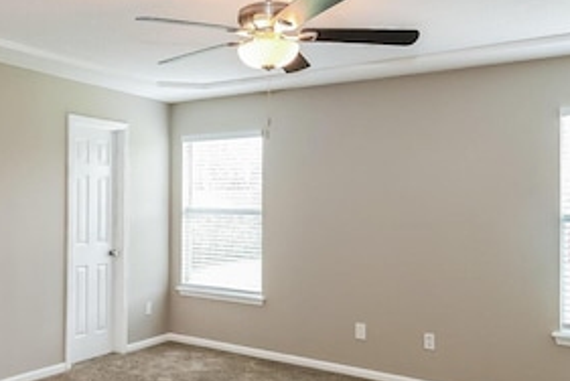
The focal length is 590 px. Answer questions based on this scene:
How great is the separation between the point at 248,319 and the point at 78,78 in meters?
2.76

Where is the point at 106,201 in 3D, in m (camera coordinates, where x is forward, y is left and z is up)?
(5.44, 1.71, -0.11)

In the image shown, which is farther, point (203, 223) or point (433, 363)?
point (203, 223)

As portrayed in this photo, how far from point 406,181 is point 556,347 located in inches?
62.4

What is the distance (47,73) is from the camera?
4.70 meters

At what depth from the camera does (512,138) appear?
477cm

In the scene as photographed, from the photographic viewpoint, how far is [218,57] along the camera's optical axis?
447cm

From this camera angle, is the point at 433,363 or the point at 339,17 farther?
the point at 433,363

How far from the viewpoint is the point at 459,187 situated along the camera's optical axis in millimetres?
4930

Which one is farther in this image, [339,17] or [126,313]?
[126,313]

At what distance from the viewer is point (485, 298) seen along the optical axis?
15.8 feet

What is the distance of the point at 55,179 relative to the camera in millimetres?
4774

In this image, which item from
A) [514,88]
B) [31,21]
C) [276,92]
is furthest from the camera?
[276,92]

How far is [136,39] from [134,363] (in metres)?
2.87

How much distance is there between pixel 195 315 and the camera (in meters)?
6.01

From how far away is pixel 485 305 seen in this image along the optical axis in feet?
15.8

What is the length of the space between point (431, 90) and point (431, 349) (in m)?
2.06

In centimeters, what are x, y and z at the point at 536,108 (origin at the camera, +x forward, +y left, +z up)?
(470, -173, 58)

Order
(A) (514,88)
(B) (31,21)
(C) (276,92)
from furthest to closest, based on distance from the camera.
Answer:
(C) (276,92), (A) (514,88), (B) (31,21)

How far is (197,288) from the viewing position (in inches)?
237

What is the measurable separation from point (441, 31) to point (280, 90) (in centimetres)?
185

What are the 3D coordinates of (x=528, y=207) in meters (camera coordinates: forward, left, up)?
(4.71, -1.70, -0.13)

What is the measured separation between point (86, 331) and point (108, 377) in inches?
25.8
